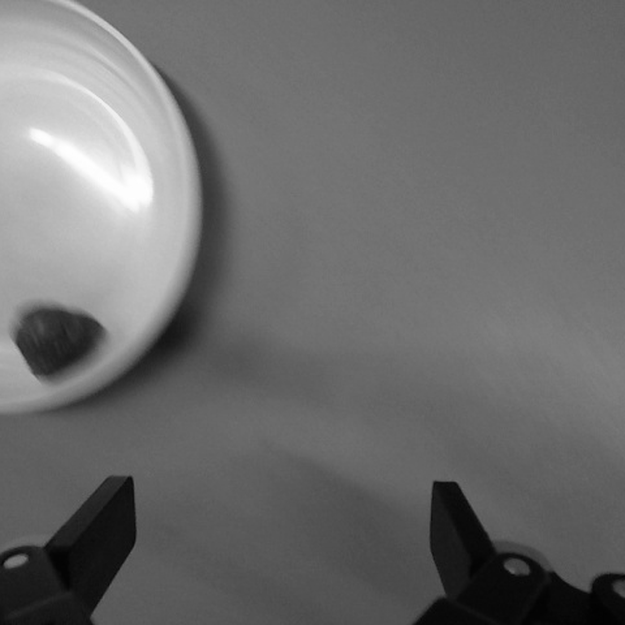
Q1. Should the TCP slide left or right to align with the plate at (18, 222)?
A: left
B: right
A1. A

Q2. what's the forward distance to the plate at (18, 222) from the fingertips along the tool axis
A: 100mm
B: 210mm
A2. A

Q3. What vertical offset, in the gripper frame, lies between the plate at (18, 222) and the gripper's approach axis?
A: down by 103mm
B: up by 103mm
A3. B

